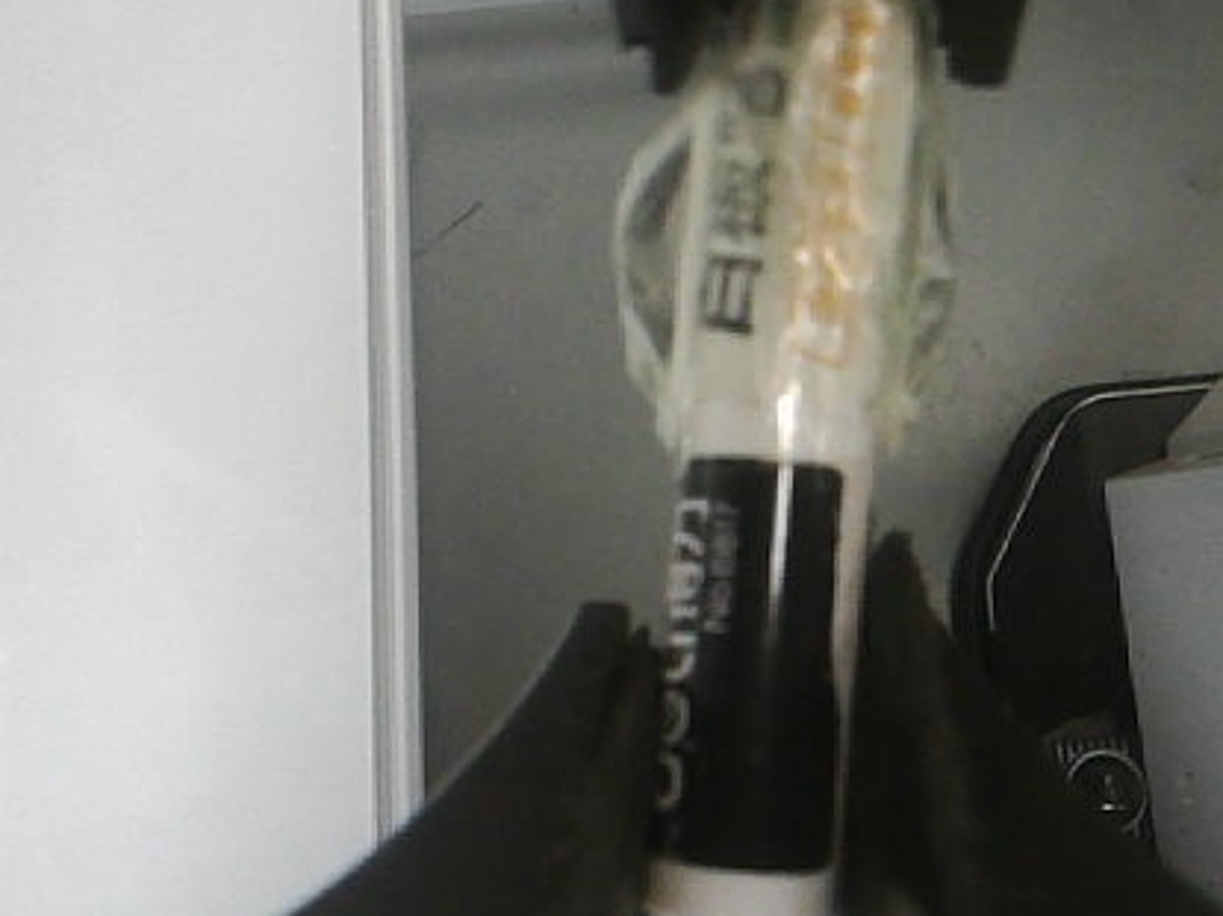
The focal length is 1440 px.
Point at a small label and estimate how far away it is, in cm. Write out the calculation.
Position in the image: (750, 708)
Endpoints: (743, 867), (763, 464)
Apparent size = sqrt((763 - 743)**2 + (867 - 464)**2) = 403 px
Actual size ~ 2.9 cm
Depth = focal length * actual size / apparent size = 1440 * 2.9 / 403 = 10.4 cm
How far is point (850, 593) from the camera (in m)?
0.111
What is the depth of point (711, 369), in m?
0.111
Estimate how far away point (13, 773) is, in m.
0.325
